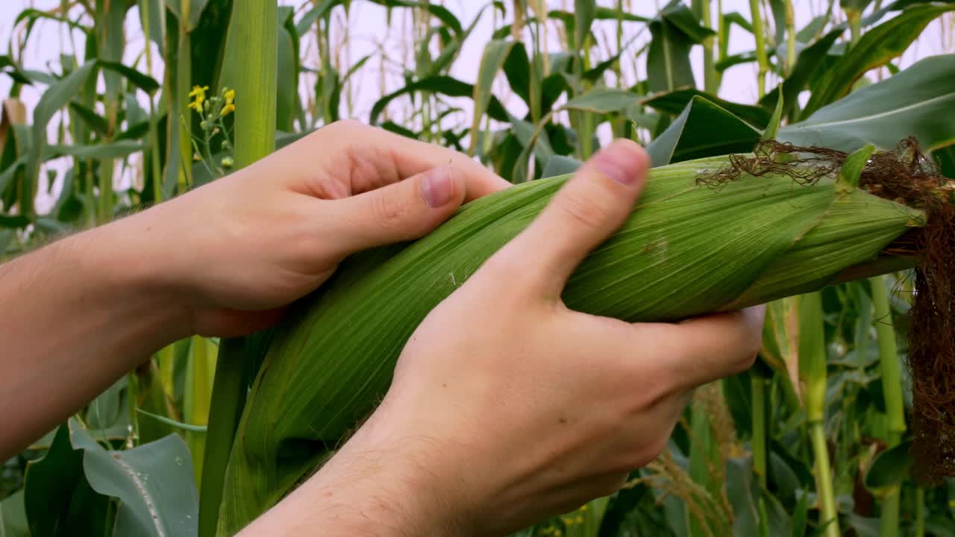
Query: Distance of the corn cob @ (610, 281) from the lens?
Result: 42.8 cm
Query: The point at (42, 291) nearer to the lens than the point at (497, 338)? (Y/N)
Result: N
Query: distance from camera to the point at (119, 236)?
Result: 48.4 cm
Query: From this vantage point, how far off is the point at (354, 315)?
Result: 44.9 cm
